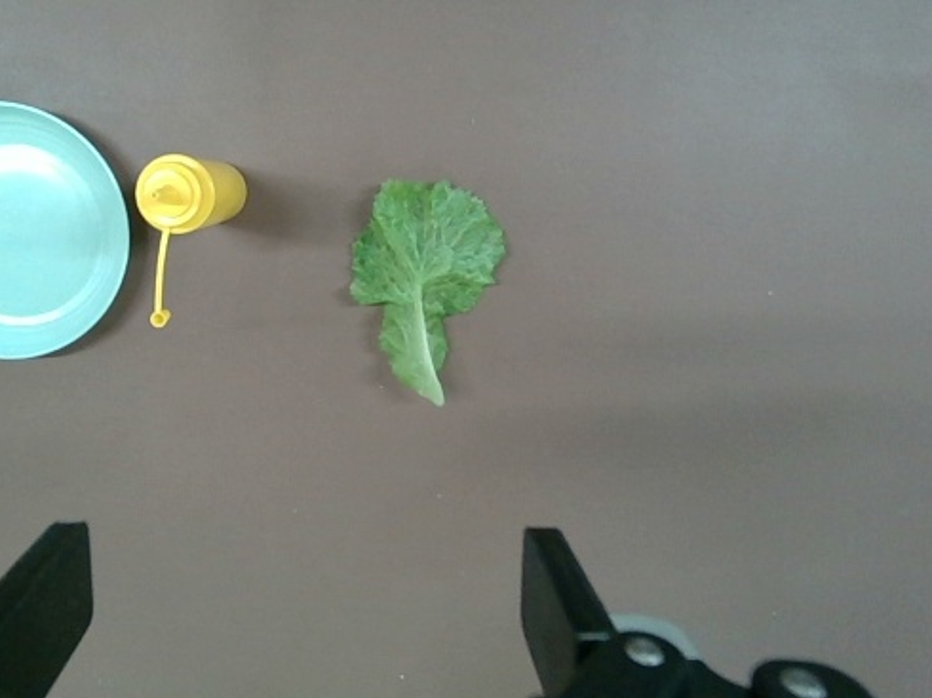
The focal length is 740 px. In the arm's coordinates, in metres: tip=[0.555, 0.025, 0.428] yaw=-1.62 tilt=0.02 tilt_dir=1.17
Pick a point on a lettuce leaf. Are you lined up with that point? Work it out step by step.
Lettuce leaf: at (423, 265)
Going straight down, the gripper lands at: (352, 294)
Gap right in the picture ≈ 0.055 m
Gap up in the picture ≈ 0.024 m
Picture right, in the arm's axes = (cos(yaw), sin(yaw)) = (cos(-1.62), sin(-1.62)) = (-0.049, -0.999)
Picture up, in the arm's axes = (-sin(yaw), cos(yaw)) = (0.999, -0.049)
Move = gap right × picture right + gap up × picture up = 0.055 × (-0.049, -0.999) + 0.024 × (0.999, -0.049) = (0.021, -0.056) m
New position = tip + move = (0.555, 0.025) + (0.021, -0.056) = (0.576, -0.031) m
Distance to move = √(0.021² + (-0.056)²) = 0.060 m
Lined up (within 0.02 m)? 0.060 ≥ 0.02, so no
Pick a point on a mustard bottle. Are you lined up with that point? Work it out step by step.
Mustard bottle: at (191, 196)
Going straight down, the gripper lands at: (352, 294)
Gap right in the picture ≈ -0.091 m
Gap up in the picture ≈ 0.078 m
Picture right, in the arm's axes = (cos(yaw), sin(yaw)) = (cos(-1.62), sin(-1.62)) = (-0.049, -0.999)
Picture up, in the arm's axes = (-sin(yaw), cos(yaw)) = (0.999, -0.049)
Move = gap right × picture right + gap up × picture up = -0.091 × (-0.049, -0.999) + 0.078 × (0.999, -0.049) = (0.082, 0.087) m
New position = tip + move = (0.555, 0.025) + (0.082, 0.087) = (0.637, 0.112) m
Distance to move = √(0.082² + 0.087²) = 0.120 m
Lined up (within 0.02 m)? 0.120 ≥ 0.02, so no
